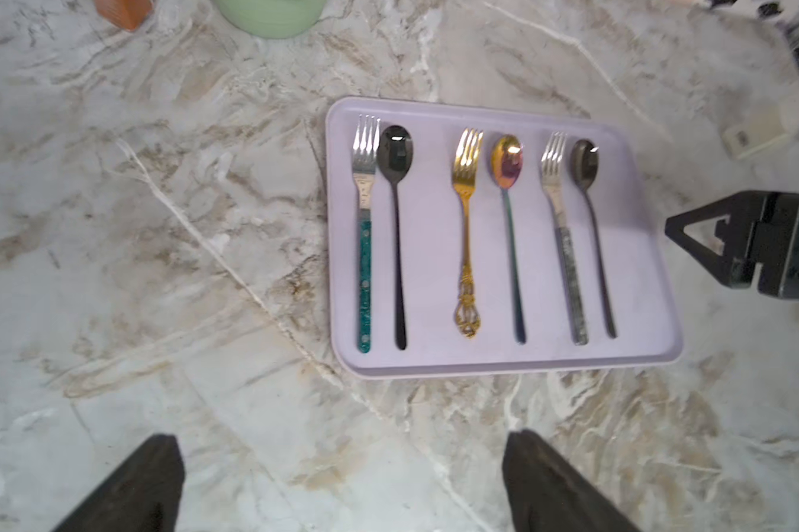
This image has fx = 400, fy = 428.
[request] how far left or right do the fingers have to go to be in line with the gold fork at (469, 148)
a: right 13 cm
b: left 13 cm
[reply] a: right 13 cm
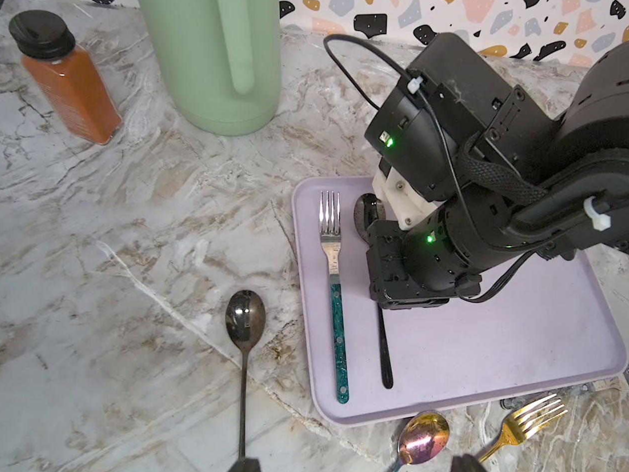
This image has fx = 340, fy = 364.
[request] how far left or right do the fingers have to go to be in line with the lilac tray at (537, 340)
a: left 21 cm
b: right 21 cm
[reply] b: right 21 cm
